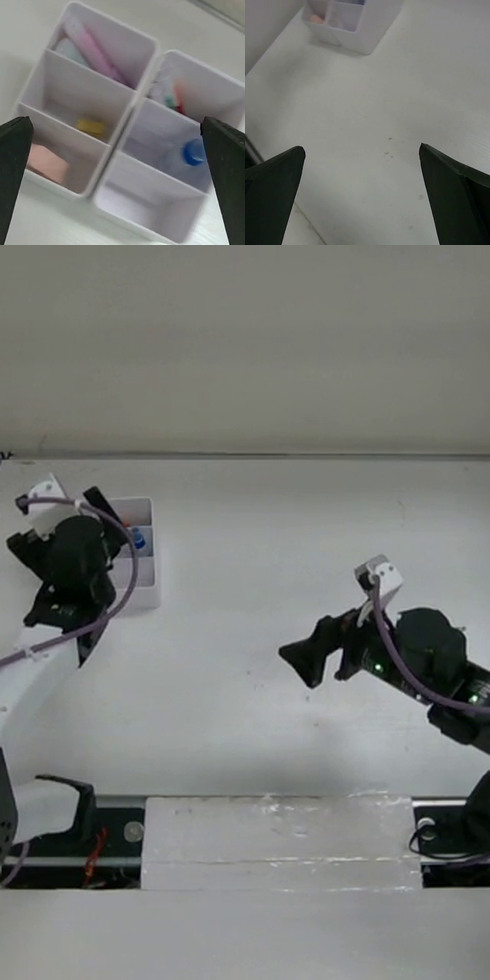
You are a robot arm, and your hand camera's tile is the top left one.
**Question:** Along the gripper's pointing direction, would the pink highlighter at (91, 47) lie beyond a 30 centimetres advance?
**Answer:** no

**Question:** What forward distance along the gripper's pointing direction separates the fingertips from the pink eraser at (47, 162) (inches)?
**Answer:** about 1.5 inches

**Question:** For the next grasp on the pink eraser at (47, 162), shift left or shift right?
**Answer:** left

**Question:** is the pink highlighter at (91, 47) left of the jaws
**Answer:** yes

